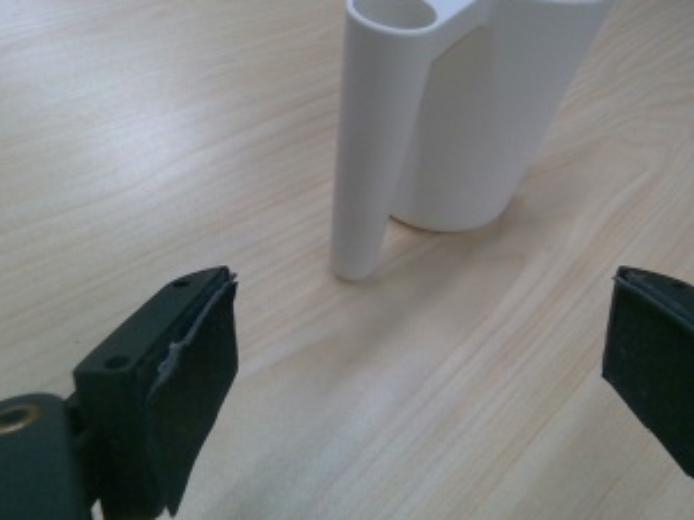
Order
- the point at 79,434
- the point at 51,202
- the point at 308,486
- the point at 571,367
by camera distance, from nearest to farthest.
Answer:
the point at 79,434
the point at 308,486
the point at 571,367
the point at 51,202

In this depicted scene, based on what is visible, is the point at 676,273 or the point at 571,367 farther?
the point at 676,273

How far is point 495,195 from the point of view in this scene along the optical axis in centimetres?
19.4

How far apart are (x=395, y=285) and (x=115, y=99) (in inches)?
6.46

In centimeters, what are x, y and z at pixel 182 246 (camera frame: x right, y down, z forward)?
(-6.1, -0.5, 18.9)

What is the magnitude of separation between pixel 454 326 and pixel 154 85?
0.19 metres

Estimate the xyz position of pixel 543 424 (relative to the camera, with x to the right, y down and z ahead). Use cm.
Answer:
(6.4, 5.4, 15.9)

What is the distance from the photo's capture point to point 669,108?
30.4 cm

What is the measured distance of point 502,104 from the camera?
0.512ft

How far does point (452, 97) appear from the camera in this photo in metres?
0.16

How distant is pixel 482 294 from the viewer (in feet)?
0.62

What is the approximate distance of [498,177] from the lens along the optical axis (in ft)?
0.60

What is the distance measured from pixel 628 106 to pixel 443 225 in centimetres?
18.6

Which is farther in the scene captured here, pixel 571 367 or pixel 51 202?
pixel 51 202

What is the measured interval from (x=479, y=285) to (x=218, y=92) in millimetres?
164

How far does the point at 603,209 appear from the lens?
232 millimetres

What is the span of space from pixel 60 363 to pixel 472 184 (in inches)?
5.89

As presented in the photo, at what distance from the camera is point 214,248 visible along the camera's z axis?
0.19m

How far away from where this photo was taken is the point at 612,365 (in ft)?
0.30

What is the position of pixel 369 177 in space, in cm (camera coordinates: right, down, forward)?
(0.7, -2.4, 14.3)

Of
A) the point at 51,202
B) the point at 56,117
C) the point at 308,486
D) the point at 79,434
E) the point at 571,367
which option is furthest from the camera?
the point at 56,117

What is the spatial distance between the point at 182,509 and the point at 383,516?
54mm

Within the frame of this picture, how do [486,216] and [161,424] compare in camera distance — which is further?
[486,216]
